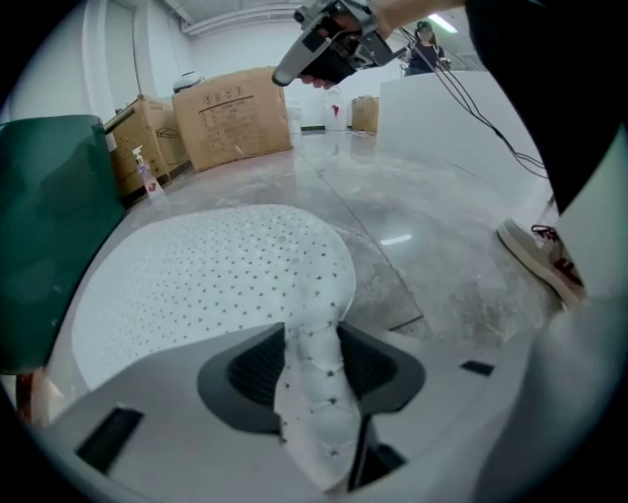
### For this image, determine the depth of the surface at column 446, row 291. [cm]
That's 12.5 cm.

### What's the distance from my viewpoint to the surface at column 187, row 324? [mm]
I'd estimate 111 mm.

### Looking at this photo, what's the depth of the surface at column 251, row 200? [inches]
I'd say 11.4 in.

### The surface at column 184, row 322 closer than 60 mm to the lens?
No.

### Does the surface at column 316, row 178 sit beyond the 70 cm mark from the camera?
No.

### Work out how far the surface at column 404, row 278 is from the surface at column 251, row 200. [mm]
I'd say 303 mm.

